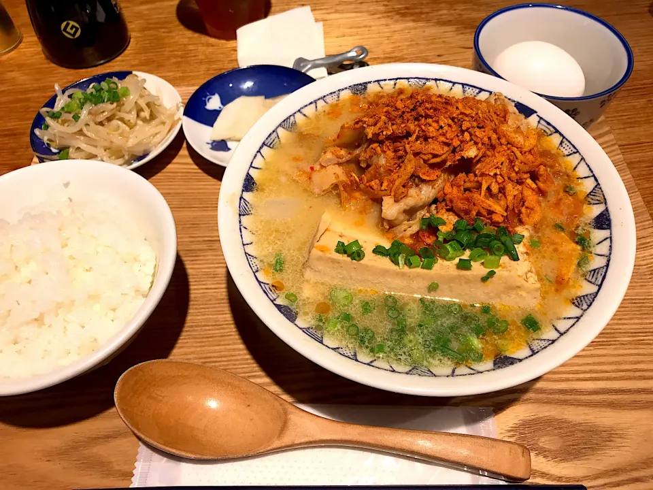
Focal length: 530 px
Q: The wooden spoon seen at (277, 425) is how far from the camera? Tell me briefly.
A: I'd estimate 236 mm.
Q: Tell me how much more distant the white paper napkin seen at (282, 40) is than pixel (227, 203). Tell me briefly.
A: Looks like 157 mm.
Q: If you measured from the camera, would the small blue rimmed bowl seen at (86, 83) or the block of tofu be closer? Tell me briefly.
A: The block of tofu is the nearer one.
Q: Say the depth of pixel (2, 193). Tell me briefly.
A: Pixel (2, 193) sits about 292 mm away.
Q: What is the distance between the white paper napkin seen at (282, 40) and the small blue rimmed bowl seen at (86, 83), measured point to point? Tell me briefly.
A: 150 mm
